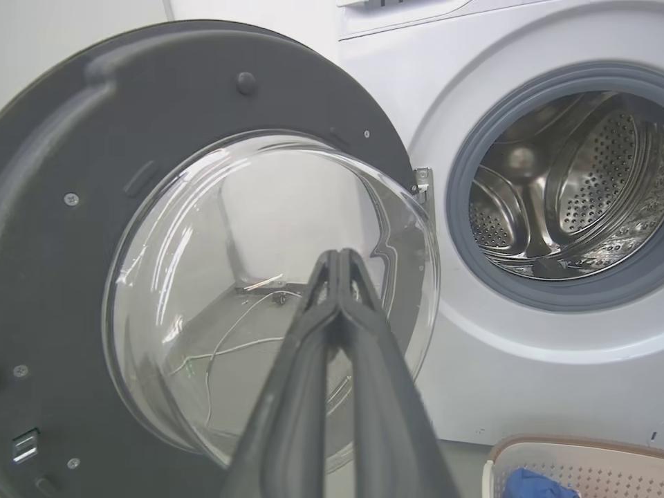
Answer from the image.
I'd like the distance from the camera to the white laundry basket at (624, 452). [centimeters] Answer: It's 45.2 centimeters away.
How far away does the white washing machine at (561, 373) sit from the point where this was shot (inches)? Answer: 20.4 inches, roughly.
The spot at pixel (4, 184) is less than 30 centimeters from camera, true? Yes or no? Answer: yes
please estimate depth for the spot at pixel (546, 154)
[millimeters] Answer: About 738 millimeters.
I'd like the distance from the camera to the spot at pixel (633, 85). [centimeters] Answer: Somewhere near 36.6 centimeters.
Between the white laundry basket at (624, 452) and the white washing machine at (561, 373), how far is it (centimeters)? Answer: It's about 12.6 centimeters.
